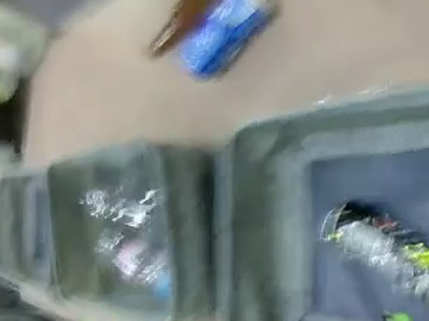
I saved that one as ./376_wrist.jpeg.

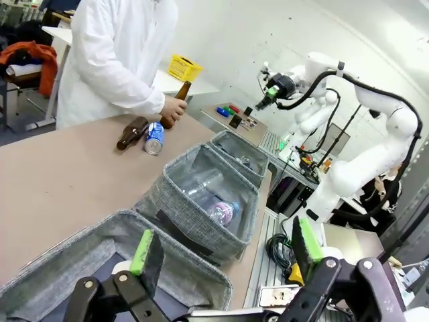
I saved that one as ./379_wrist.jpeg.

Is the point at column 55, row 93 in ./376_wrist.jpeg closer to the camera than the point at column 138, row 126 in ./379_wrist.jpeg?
no

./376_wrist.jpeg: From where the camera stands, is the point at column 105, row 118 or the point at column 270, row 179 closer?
the point at column 270, row 179

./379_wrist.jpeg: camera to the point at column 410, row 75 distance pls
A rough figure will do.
2279mm

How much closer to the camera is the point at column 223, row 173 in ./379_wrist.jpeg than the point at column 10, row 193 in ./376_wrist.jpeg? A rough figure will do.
331mm

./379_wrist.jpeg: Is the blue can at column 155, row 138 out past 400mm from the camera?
yes

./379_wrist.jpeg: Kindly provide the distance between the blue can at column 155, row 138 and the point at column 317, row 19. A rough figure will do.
3013mm

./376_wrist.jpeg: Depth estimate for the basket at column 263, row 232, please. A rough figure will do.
512mm

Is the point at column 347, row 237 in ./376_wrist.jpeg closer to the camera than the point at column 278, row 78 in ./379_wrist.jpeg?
yes

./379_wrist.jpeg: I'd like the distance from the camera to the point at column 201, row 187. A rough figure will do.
622mm

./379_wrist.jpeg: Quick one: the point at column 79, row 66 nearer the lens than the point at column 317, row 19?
yes

